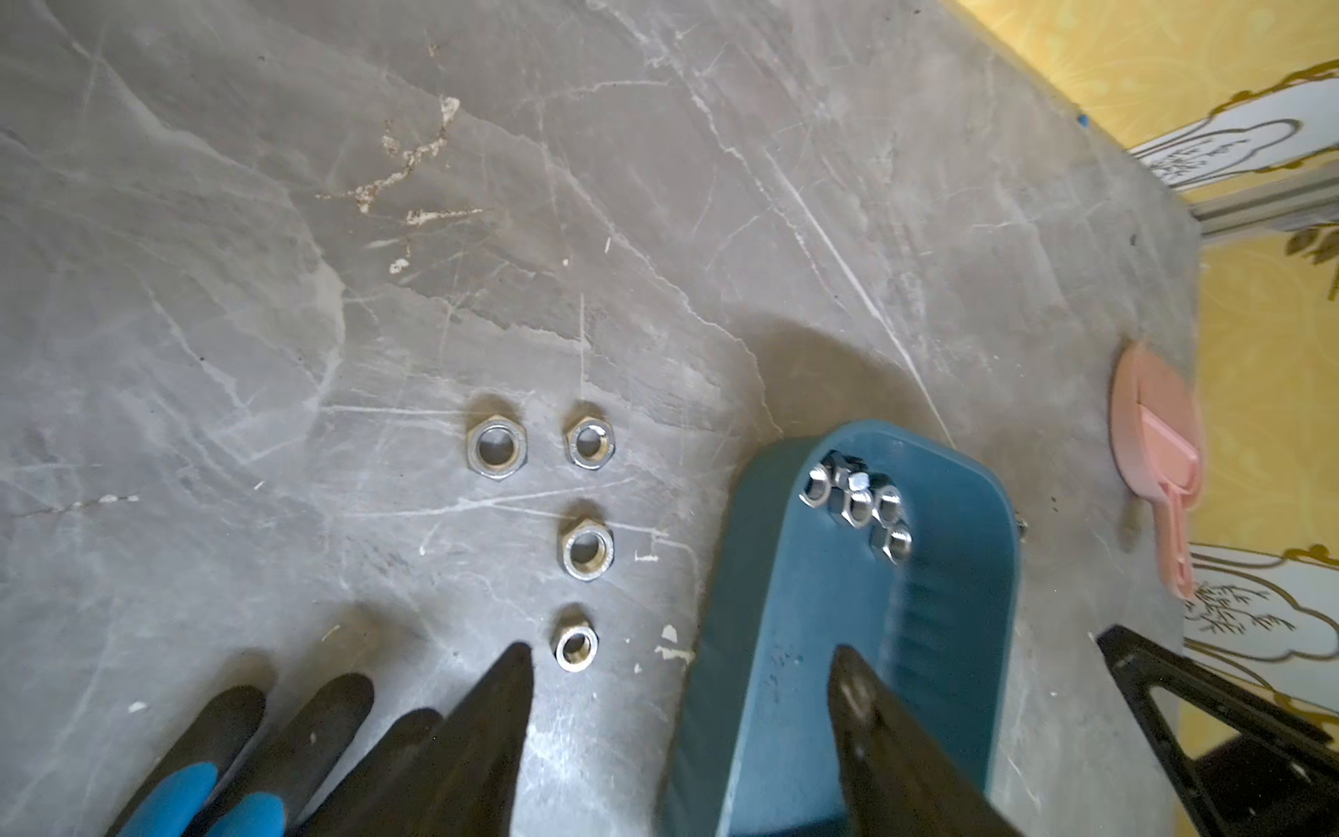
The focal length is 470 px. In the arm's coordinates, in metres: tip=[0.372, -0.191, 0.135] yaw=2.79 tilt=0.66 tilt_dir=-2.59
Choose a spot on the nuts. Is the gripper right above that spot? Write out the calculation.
Nuts: pixel (567, 552)
Where the gripper would land: (548, 534)
Gap right in the image ≈ 0.006 m
Gap up in the image ≈ -0.006 m
Image right, in the arm's axes = (cos(yaw), sin(yaw)) = (cos(2.79), sin(2.79)) = (-0.939, 0.344)
Image up, in the arm's axes = (-sin(yaw), cos(yaw)) = (-0.344, -0.939)
Move = gap right · image right + gap up · image up = 0.006 · (-0.939, 0.344) + (-0.006) · (-0.344, -0.939) = (-0.004, 0.008) m
Goal = tip + move = (0.372, -0.191) + (-0.004, 0.008) = (0.368, -0.183) m
Length of the move = √((-0.004)² + 0.008²) = 0.009 m
Lined up (within 0.02 m)? 0.009 < 0.02, so yes
